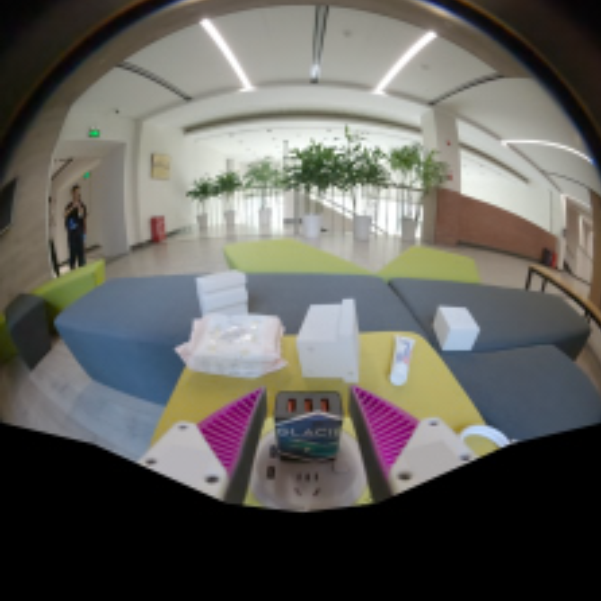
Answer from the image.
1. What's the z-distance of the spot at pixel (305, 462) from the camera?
Approx. 0.15 meters.
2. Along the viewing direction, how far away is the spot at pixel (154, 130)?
Approx. 3.42 meters.
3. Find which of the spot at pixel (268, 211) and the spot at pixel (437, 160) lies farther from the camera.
The spot at pixel (268, 211).
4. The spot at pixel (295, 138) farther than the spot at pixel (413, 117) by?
Approx. 2.13 meters.
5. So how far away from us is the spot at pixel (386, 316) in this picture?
Approx. 0.56 meters.
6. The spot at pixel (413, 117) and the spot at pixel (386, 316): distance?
Approx. 5.73 meters.
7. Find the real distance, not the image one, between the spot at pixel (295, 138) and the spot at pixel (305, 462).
Approx. 7.43 meters.
